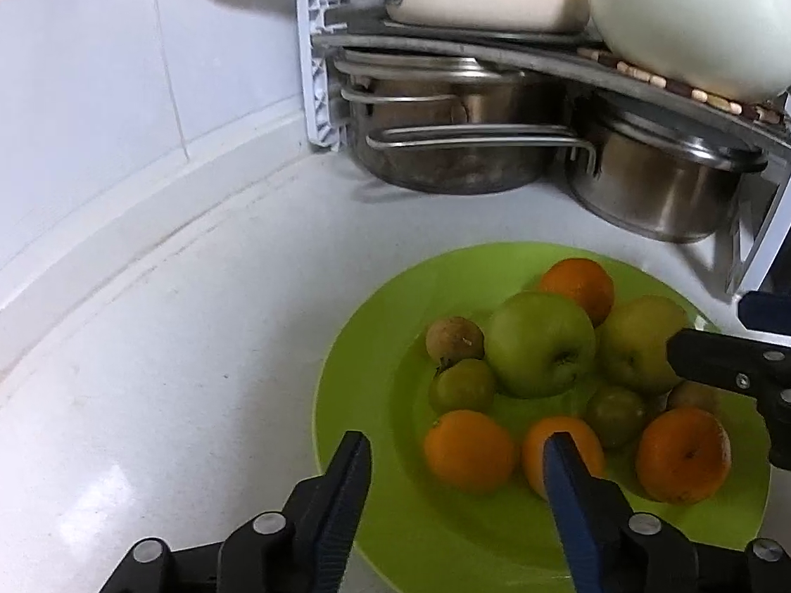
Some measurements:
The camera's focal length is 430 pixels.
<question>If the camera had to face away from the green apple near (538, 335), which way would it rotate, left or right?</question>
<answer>left</answer>
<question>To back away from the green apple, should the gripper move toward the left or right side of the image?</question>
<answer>left</answer>
